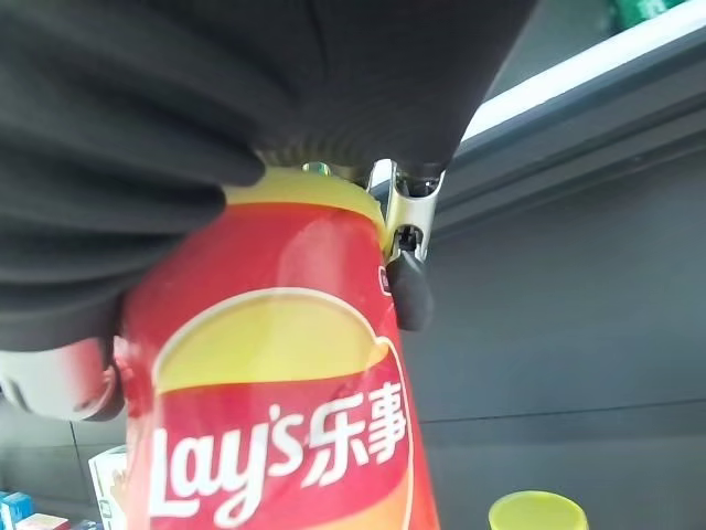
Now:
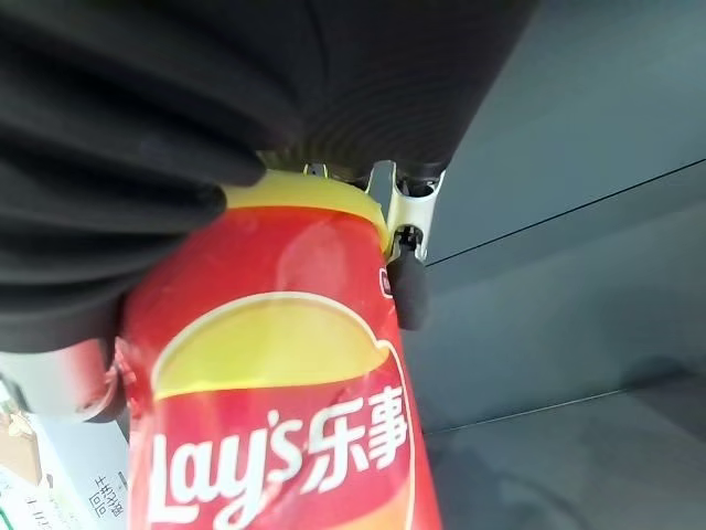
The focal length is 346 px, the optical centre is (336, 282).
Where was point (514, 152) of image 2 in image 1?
[458, 332]
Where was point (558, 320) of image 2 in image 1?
[482, 467]
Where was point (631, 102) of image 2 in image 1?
[542, 321]
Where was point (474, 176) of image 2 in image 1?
[430, 340]
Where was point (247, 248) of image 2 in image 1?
moved
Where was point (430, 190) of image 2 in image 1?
on the gripper
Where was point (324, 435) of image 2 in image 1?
moved
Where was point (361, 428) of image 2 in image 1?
moved
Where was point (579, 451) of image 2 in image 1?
out of view
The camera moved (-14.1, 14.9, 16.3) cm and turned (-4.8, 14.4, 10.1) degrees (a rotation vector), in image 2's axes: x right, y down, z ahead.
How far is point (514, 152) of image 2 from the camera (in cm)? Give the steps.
Same point in image 1: (458, 332)
Lens distortion: small
Corrected for the turn = (458, 332) rotated by (4.8, -14.4, -10.1) degrees = (370, 287)
Shift in x = 370 − 514 = -144 px
Pixels from centre = 370 − 336 = 34 px
Depth = (focal length × move right − pixels from centre × move ahead) / shift = (346 × (-14.1) − 34 × 16.3) / (-144) = (-4878.6 − 554.2) / (-144) = -5432.8 / (-144) = 37.7 cm
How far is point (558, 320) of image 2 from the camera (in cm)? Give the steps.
Same point in image 1: (482, 467)
Lens distortion: small
Corrected for the turn = (482, 467) rotated by (4.8, -14.4, -10.1) degrees = (408, 401)
Shift in x = 408 − 558 = -150 px
Pixels from centre = 408 − 336 = 72 px
Depth = (focal length × move right − pixels from centre × move ahead) / shift = (346 × (-14.1) − 72 × 16.3) / (-150) = (-4878.6 − 1173.6) / (-150) = -6052.2 / (-150) = 40.3 cm
